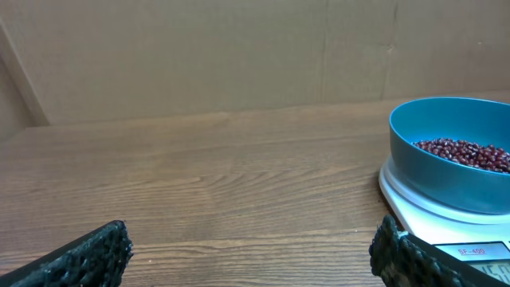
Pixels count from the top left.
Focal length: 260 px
Q: I need the distance from the fingertips to the scale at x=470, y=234. I need it in cm. Round it. Digits only.
A: 27
Q: How far are the fingers' ends from the blue bowl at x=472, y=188 in cm? Round it. Digits only.
A: 23
